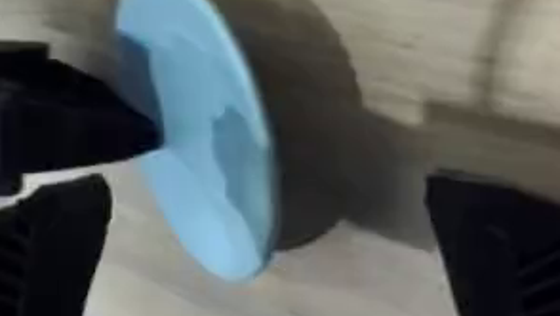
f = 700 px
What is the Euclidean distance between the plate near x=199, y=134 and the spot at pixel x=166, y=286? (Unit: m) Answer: 0.100 metres
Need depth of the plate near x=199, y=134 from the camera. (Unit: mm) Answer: 255 millimetres
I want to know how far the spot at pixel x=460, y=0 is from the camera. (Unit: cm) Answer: 19.9 centimetres
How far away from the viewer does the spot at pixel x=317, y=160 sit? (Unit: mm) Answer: 248 millimetres
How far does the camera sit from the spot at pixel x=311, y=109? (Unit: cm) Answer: 24.2 centimetres
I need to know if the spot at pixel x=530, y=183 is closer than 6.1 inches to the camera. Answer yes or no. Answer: No
